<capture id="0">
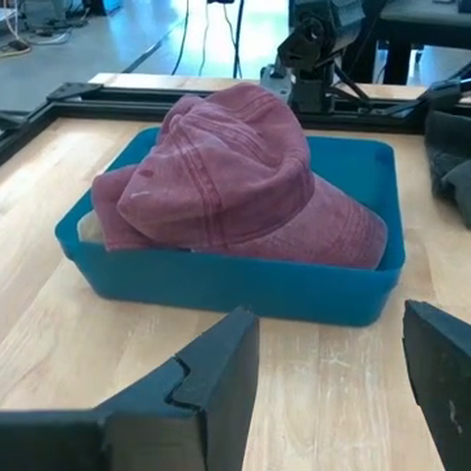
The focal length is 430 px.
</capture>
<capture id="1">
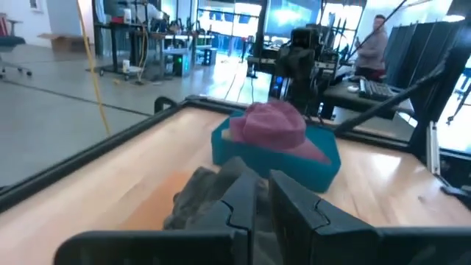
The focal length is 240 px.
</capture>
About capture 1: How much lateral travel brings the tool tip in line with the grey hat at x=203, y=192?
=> left by 0.05 m
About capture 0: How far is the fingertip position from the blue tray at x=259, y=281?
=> approx. 0.19 m
